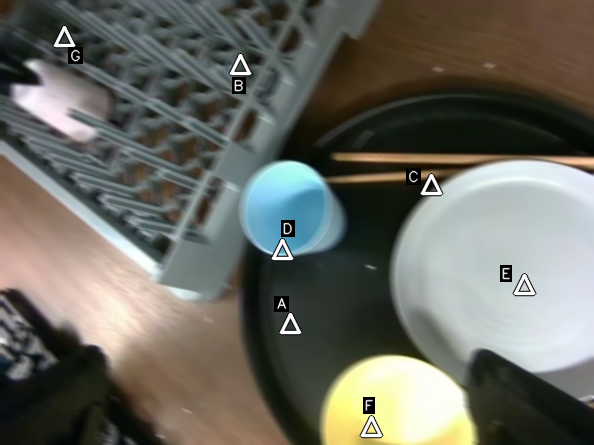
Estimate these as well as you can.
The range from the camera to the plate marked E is thirty-three centimetres.
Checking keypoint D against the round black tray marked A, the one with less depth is keypoint D.
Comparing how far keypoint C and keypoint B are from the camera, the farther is keypoint B.
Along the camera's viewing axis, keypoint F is thirty-five centimetres out.
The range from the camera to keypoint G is fifty-six centimetres.
